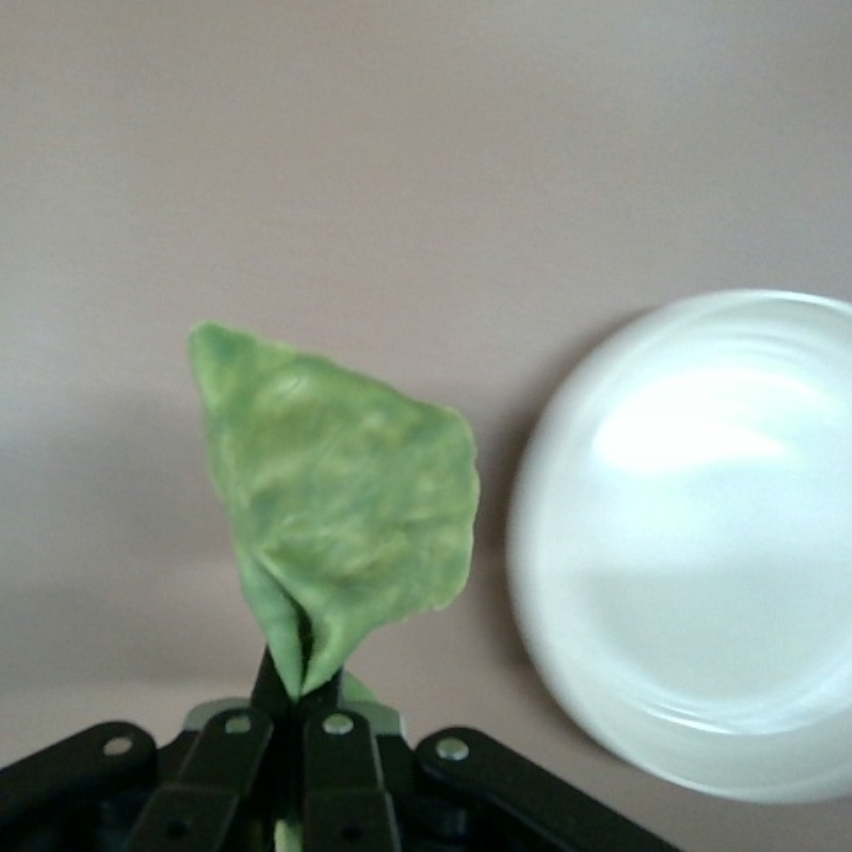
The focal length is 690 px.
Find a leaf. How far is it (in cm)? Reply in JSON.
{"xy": [334, 504], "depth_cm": 12.8}
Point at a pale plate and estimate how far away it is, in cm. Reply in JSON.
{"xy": [726, 542], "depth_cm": 28.0}
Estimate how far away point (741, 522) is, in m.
0.281
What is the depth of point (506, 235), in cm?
28.0
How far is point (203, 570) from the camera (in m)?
0.275
